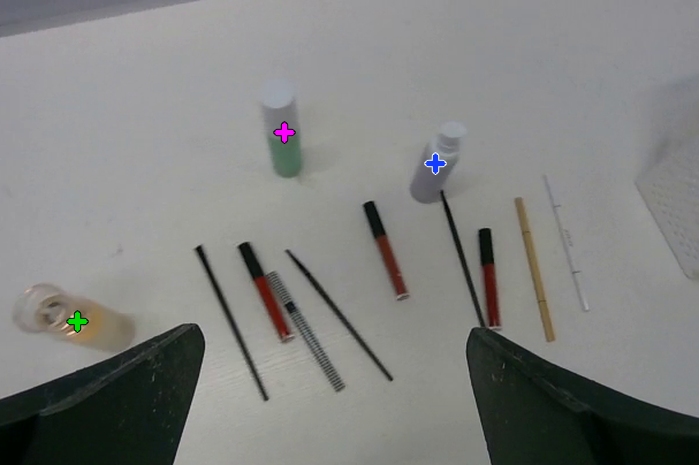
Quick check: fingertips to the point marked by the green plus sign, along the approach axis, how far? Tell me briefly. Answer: About 10.1 cm.
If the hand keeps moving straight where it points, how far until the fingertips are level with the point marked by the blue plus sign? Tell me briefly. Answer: Around 25.6 cm forward.
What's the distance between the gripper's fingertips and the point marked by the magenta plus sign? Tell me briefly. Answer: Looks like 29.0 cm.
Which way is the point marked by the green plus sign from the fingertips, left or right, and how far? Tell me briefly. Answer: 19.3 cm left, more or less.
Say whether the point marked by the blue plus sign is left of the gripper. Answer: no
